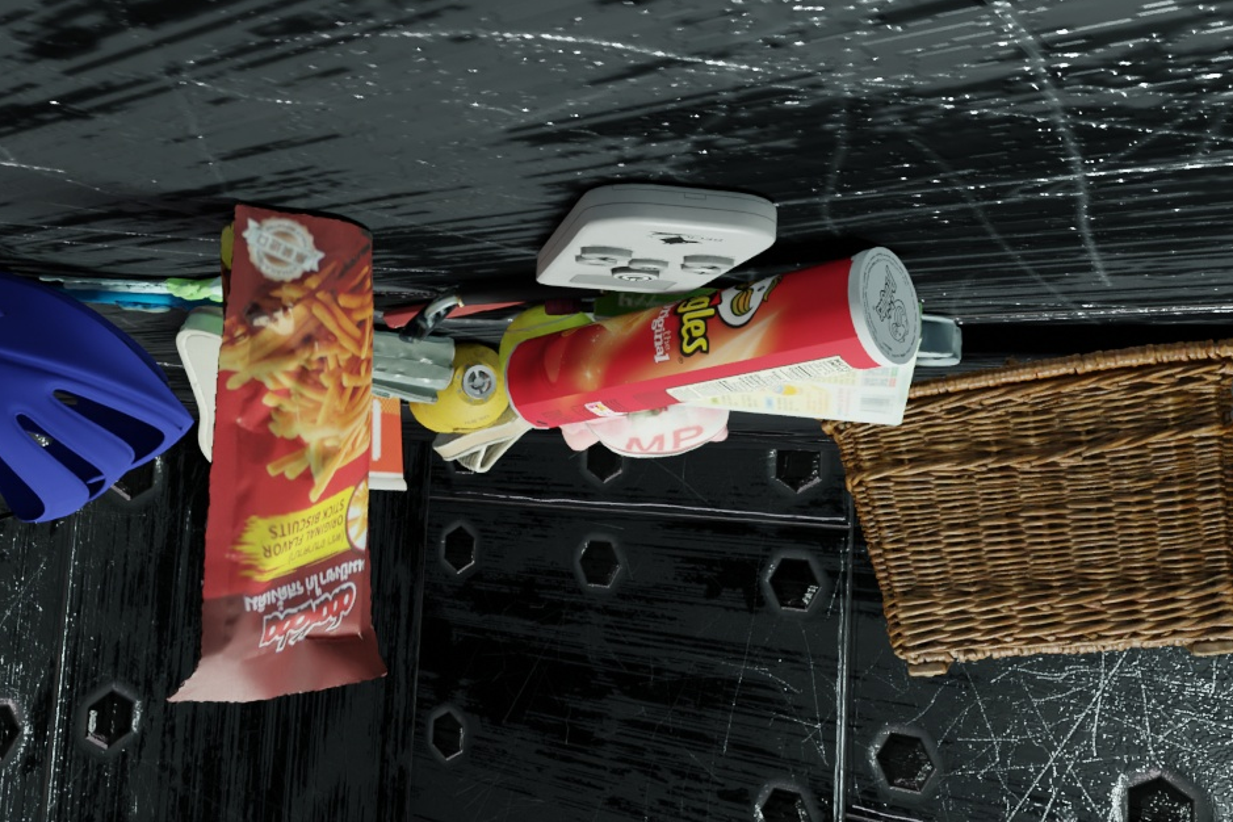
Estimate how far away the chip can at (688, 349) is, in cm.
58.6
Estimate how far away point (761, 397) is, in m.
0.666
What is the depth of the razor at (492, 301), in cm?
65.9
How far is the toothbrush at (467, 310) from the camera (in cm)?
72.3
